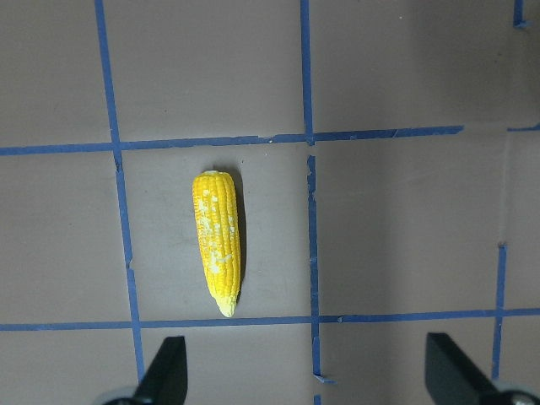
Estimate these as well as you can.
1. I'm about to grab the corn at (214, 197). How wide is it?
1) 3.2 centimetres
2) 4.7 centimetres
2
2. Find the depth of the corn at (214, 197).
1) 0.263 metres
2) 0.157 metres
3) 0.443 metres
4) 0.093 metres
3
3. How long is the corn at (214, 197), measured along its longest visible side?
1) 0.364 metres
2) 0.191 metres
2
